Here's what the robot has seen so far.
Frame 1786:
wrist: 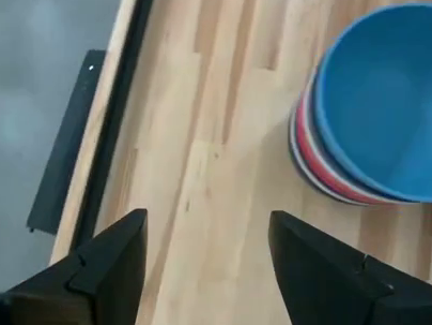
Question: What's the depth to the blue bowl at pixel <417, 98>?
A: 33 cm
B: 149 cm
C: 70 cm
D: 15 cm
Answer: A

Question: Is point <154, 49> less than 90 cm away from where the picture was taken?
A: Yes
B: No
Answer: A

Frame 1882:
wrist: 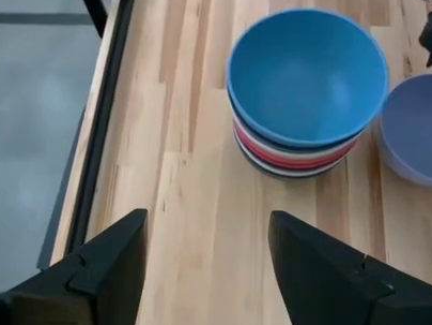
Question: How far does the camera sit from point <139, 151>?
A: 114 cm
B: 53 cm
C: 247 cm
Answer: B

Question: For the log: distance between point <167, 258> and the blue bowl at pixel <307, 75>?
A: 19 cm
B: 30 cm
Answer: B

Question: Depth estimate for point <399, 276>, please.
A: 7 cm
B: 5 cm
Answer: A

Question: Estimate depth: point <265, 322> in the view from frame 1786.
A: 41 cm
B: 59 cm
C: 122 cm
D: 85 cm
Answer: A

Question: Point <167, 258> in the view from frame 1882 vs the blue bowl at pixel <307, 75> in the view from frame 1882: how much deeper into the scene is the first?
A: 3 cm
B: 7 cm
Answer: B

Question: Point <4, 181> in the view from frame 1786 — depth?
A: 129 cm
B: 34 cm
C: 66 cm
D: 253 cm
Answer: A

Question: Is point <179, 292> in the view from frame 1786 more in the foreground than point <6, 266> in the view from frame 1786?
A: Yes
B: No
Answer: A

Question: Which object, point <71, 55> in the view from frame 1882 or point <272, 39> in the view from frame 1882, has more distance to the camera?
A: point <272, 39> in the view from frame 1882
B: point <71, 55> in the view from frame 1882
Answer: B

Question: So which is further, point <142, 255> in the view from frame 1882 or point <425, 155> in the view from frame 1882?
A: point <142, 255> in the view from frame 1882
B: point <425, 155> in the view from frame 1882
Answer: B

